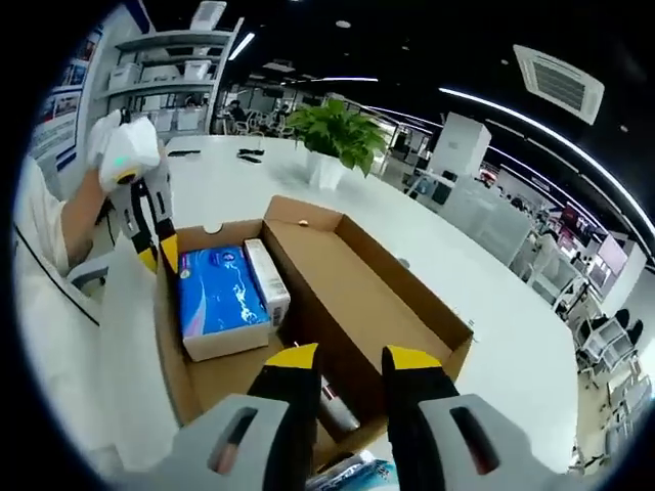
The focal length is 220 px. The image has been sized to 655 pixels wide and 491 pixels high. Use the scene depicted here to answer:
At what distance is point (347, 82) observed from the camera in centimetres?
433.8

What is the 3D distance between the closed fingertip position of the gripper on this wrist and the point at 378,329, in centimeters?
9.2

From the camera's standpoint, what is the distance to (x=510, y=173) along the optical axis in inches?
163.47

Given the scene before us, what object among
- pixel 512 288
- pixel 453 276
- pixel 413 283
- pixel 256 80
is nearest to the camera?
pixel 413 283

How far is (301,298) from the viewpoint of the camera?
226 mm

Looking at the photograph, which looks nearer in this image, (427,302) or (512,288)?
(427,302)

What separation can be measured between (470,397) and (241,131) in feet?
17.345

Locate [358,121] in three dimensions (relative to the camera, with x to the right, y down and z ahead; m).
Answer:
(0.045, -0.435, 0.639)

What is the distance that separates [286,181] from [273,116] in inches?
210.15

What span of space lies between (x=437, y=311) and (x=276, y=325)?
8.40 inches

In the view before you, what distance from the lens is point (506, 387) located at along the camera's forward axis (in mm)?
251

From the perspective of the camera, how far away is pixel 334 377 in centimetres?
19.2

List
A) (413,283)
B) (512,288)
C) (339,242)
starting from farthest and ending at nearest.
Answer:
(512,288), (339,242), (413,283)

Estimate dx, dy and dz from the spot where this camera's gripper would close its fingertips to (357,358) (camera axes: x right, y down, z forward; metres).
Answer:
(-0.001, 0.039, 0.042)

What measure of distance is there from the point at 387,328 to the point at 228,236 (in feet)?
0.780

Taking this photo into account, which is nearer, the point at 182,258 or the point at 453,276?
the point at 182,258

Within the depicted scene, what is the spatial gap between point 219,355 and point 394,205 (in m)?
0.837

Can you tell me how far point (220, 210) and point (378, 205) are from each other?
0.561 meters

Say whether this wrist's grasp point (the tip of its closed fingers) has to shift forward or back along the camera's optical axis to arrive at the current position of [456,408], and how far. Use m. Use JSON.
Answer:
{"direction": "back", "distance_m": 0.079}

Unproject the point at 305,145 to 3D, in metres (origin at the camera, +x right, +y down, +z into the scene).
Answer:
(-0.140, -0.365, 0.688)

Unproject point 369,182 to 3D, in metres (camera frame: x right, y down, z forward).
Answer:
(0.128, -0.349, 1.081)

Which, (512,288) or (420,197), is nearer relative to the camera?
(512,288)

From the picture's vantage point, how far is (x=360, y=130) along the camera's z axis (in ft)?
2.085

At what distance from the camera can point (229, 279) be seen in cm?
22.5

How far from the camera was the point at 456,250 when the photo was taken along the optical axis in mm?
696

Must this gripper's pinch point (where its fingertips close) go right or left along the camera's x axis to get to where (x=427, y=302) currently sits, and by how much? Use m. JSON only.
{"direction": "right", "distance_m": 0.104}

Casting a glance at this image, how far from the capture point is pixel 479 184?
91.4 cm
